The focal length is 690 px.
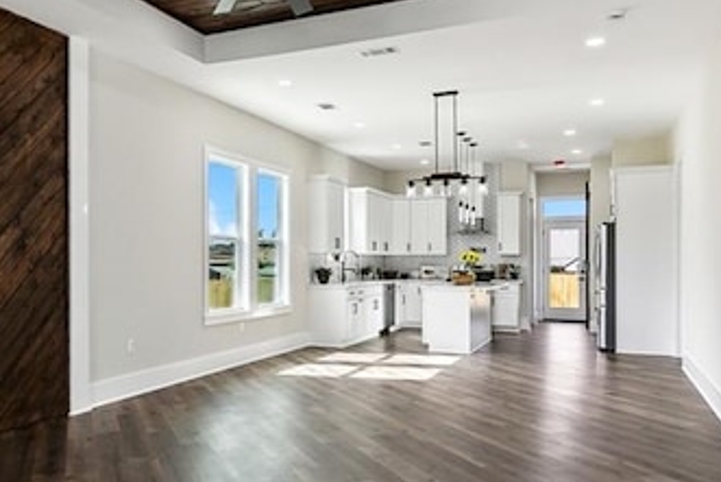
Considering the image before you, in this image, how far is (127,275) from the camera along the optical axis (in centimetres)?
583

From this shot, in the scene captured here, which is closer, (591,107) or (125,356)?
(125,356)

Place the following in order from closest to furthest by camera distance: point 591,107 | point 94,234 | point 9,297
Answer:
point 9,297
point 94,234
point 591,107

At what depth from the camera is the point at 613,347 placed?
9.14 metres

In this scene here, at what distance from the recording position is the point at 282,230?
8.80m

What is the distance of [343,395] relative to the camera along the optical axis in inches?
234

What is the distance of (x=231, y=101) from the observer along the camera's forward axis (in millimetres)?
7284

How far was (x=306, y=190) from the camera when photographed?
31.1 feet

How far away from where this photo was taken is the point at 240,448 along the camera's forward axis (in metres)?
4.24

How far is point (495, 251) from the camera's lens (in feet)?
41.2

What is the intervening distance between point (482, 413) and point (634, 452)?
4.04ft

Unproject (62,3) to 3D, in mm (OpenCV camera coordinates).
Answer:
(-2027, -1610, 4469)

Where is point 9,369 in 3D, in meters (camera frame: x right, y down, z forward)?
(-2.46, 0.90, 4.55)

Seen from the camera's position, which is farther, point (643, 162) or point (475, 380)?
point (643, 162)

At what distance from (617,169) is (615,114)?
40.0 inches

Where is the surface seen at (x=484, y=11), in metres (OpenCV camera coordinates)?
(0.87, -1.64, 5.12)

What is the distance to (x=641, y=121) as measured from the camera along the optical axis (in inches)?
348

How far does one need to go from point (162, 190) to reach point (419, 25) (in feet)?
9.14

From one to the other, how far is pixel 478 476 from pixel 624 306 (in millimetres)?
5955

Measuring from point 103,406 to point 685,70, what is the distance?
5870 millimetres

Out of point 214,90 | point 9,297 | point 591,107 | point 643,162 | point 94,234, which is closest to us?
point 9,297

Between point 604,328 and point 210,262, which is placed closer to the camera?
point 210,262

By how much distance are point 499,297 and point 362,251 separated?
248 cm
